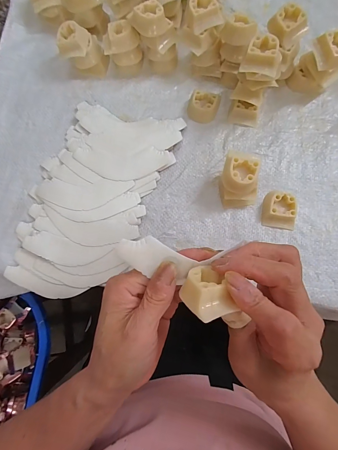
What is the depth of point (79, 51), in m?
0.32
